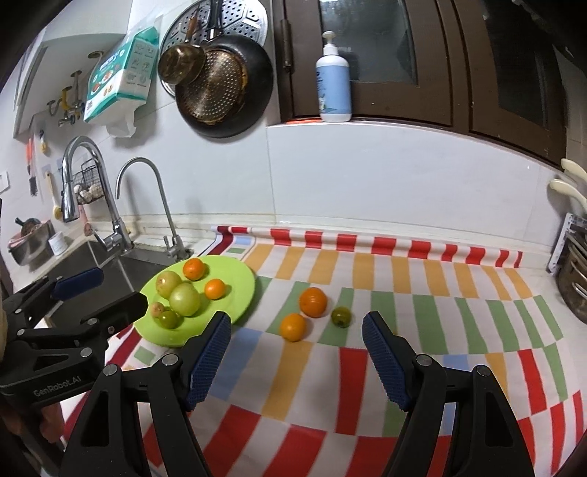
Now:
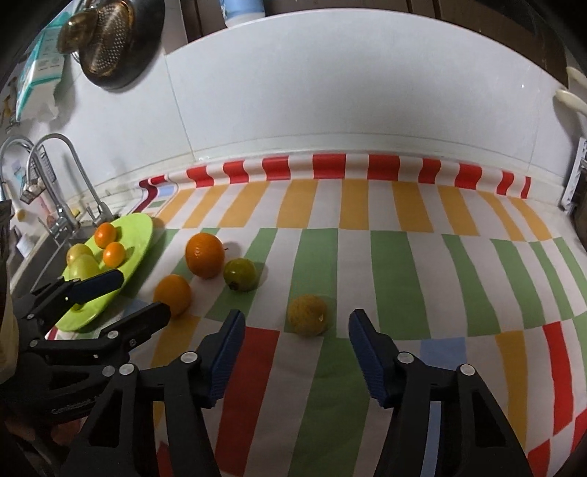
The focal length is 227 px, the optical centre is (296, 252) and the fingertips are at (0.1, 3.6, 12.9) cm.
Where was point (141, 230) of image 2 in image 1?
[236, 272]
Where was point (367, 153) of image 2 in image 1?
[410, 239]
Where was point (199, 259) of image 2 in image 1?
[314, 304]
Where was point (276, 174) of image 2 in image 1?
[343, 246]
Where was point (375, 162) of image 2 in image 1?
[415, 246]
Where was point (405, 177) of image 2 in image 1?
[433, 256]
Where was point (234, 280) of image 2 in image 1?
[340, 320]
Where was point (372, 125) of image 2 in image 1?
[416, 218]
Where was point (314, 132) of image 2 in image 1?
[377, 219]
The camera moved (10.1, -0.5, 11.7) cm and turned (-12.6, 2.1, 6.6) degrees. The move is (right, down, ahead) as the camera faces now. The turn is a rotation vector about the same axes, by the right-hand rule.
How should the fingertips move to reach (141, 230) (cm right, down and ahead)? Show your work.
Match in image 1: (236, 272)
Lens distortion: too large to triangulate
Estimated depth ≈ 26.5 cm
Right of the camera ≈ -22.0 cm
Down from the camera ≈ -3.2 cm
Offset = (right, down, depth) - fingertips = (-22.0, -3.2, 26.5) - (0.1, 3.6, 12.9) = (-22.1, -6.8, 13.6) cm
Between the fingers? no
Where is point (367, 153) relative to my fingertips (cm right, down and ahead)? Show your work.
Match in image 1: (410, 239)
Lens distortion: too large to triangulate
Estimated depth ≈ 26.7 cm
Right of the camera ≈ 9.2 cm
Down from the camera ≈ -12.9 cm
Offset = (right, down, depth) - fingertips = (9.2, -12.9, 26.7) - (0.1, 3.6, 12.9) = (9.1, -16.5, 13.8) cm
Between the fingers? no
